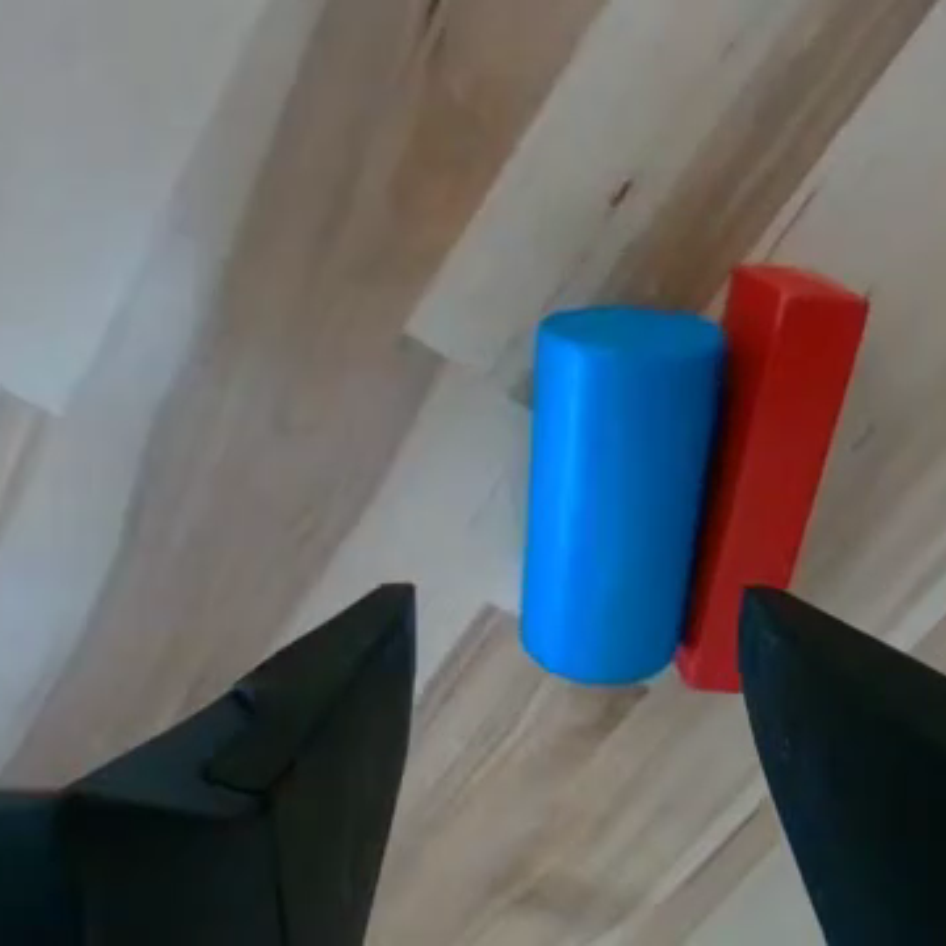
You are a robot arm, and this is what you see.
fingertips to the blue cylinder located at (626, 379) ... 0.7 cm to the right, then 2.5 cm up, then 3.3 cm forward
fingers to the red block forward along the gripper's axis ... 3.5 cm
left-right and up-down from the gripper's centerline to the red block ... 3.3 cm to the right, then 3.5 cm up
